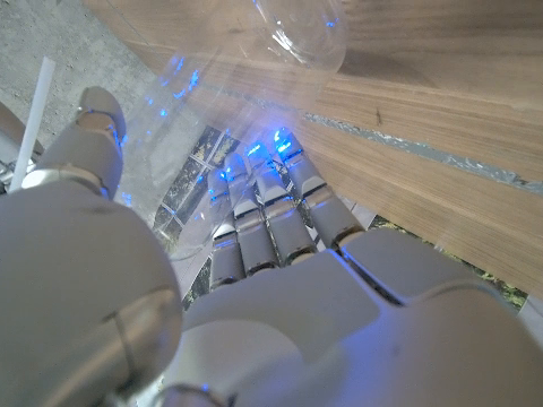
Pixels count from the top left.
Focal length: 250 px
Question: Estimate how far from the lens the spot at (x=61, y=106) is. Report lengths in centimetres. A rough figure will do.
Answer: 65

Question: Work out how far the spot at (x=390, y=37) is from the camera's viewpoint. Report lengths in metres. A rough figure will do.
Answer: 0.17

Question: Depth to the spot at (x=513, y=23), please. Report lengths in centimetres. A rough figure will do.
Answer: 13

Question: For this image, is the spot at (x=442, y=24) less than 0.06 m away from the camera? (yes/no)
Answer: No

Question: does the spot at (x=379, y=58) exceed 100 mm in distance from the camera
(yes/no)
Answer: Yes

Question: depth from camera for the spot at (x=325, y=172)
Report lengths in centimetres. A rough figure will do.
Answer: 50

